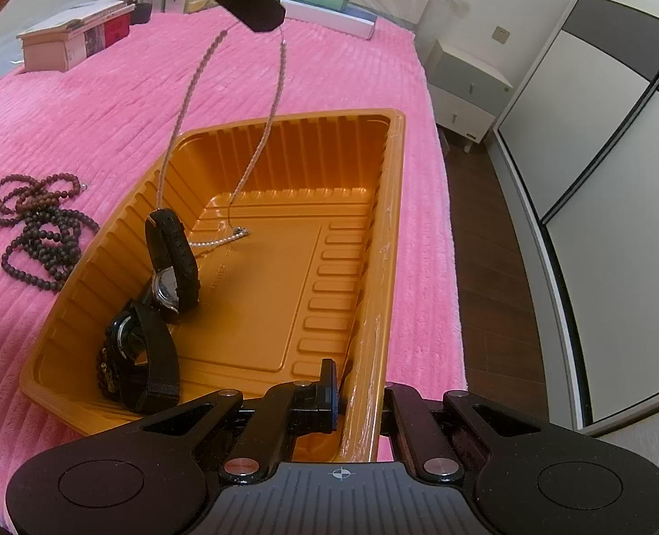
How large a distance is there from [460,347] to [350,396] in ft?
0.69

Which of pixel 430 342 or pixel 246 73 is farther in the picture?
pixel 246 73

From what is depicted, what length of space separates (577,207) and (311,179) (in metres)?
1.22

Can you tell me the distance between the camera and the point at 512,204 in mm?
1428

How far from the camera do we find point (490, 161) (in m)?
1.69

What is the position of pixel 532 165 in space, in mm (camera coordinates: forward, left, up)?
(1348, -949, 495)

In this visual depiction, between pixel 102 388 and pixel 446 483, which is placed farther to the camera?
pixel 102 388

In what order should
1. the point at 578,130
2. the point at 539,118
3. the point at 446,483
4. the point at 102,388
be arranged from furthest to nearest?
the point at 539,118
the point at 578,130
the point at 102,388
the point at 446,483

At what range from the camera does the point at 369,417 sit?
9.3cm

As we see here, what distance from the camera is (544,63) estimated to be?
4.293 ft

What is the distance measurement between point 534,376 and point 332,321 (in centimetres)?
106.1

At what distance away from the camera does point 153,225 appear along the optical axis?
0.19m

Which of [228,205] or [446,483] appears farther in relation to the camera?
[228,205]

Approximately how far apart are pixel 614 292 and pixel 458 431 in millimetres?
1107

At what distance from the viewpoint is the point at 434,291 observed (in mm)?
309

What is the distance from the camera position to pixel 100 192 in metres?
0.27

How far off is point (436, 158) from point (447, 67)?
48.69 inches

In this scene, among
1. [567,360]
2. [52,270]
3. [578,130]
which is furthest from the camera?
[578,130]

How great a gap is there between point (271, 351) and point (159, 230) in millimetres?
102

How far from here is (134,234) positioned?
222 millimetres

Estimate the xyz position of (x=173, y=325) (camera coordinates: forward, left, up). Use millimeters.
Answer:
(210, 105, -38)

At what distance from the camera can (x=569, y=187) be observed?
1.07 meters

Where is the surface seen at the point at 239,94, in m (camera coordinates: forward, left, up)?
(0.436, 0.131, 0.252)
